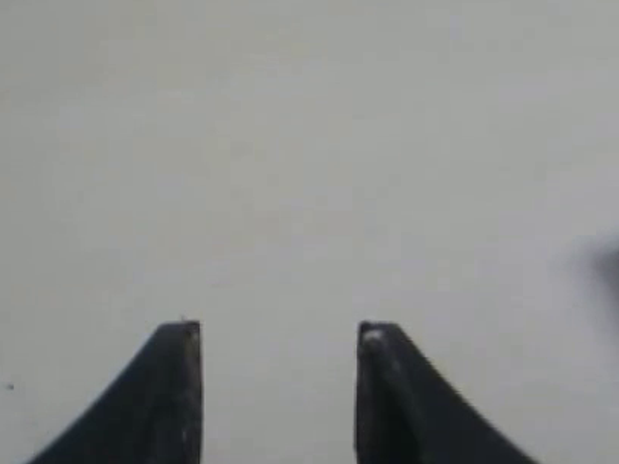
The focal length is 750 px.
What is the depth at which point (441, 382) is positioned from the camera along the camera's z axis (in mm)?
98

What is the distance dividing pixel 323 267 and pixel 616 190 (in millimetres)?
136

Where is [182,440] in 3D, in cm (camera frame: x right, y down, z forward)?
(-1.6, 2.7, 9.8)

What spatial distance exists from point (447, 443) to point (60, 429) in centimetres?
22.6

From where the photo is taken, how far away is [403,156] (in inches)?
13.34

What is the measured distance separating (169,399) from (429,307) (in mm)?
227

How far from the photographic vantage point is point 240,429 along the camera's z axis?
28.3 centimetres

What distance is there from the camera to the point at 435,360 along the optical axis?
30.0 cm

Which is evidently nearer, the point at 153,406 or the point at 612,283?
the point at 153,406

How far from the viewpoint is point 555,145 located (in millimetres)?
347

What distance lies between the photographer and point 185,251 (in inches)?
12.24

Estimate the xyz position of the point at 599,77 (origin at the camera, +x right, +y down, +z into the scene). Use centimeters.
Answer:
(14.0, -7.5, 36.7)

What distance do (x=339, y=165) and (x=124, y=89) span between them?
106 millimetres

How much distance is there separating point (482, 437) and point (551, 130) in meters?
0.290

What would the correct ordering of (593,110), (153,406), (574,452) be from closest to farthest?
(153,406)
(574,452)
(593,110)

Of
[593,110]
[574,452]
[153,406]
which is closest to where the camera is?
[153,406]

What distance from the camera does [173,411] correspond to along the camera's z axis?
92 mm

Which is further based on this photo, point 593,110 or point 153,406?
point 593,110

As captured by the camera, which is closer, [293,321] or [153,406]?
[153,406]

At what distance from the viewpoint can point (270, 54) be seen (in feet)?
1.176

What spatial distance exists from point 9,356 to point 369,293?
0.142 metres

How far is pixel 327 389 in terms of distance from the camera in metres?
0.292

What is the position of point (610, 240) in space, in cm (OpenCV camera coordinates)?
(12.8, 0.3, 32.9)
